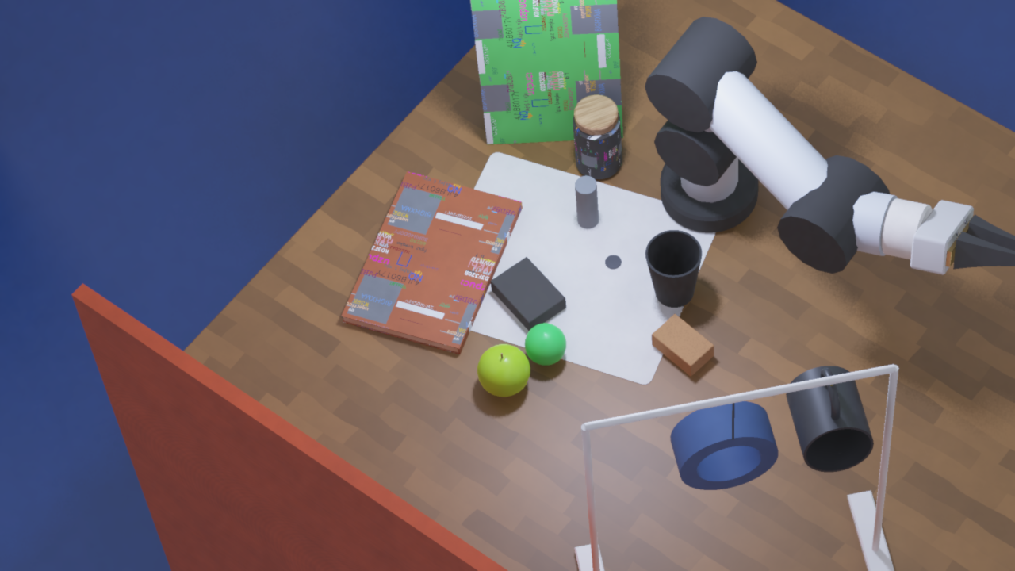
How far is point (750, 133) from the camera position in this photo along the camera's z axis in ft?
11.30

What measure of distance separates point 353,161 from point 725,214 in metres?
1.26

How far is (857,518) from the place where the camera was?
343.6cm

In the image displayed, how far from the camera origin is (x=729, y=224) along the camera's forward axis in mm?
3676

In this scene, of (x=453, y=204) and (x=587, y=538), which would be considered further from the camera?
(x=453, y=204)

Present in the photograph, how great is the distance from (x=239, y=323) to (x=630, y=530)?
0.60 metres

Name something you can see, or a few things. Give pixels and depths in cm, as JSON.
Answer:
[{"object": "box", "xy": [528, 293], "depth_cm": 362.6}]

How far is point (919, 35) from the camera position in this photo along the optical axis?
4855 millimetres

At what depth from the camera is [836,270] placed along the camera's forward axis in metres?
3.43

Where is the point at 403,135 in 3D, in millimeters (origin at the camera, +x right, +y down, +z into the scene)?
(-142, -205, 3808)

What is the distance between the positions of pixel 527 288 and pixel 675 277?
20.4 centimetres

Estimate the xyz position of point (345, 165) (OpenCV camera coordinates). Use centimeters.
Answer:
(-27.8, -20.6, 478.2)

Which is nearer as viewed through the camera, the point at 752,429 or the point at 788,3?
the point at 752,429

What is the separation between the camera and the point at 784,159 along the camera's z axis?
3.43m

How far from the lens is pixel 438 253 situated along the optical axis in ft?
12.07

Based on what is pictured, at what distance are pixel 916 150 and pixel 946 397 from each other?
0.38 metres

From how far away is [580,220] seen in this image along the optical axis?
3696 mm

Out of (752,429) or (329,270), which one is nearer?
(752,429)
